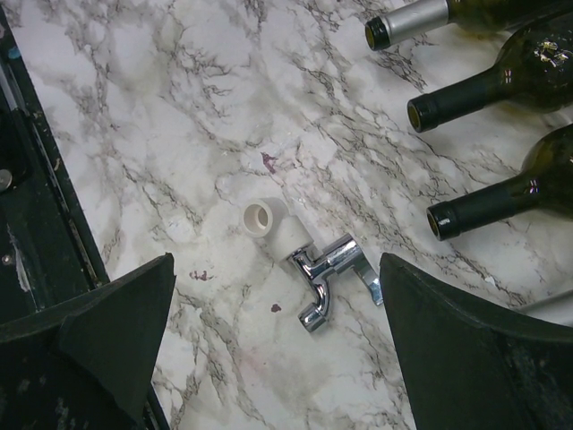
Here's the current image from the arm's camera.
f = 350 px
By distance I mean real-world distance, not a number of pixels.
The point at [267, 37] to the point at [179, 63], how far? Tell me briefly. approx 4.4 in
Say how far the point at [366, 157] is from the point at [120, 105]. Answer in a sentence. I get 12.0 in.
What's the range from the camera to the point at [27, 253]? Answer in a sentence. I'd estimate 15.6 in.
